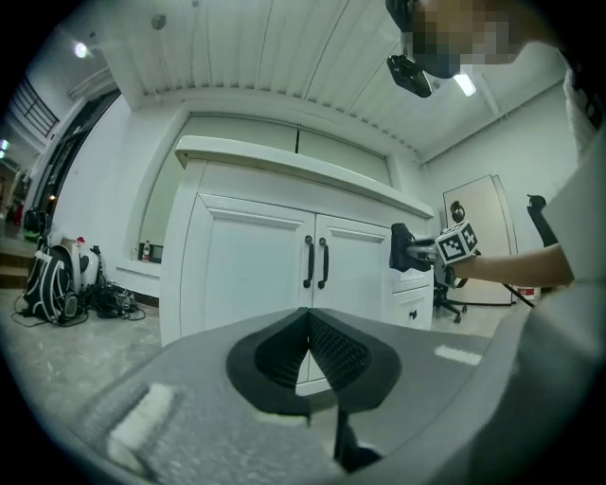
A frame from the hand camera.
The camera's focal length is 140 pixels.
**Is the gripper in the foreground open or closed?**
The gripper looks closed, with its fingertips together.

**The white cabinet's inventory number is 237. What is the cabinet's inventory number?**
The cabinet's inventory number is 237.

**need distance the surface at <401, 337> to the spot located at <401, 249>**
382 mm

**Which one is deeper in the image, the surface at <223, 171> or the surface at <374, 221>?**
The surface at <374, 221>

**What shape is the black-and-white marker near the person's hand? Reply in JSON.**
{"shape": "square"}

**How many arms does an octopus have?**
An octopus has eight arms.

**what's the gap in depth from the surface at <401, 337> to the surface at <303, 212>**
284 mm

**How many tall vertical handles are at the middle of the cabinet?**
Two handles

**Say the depth of the spot located at <401, 249>.**
368 mm

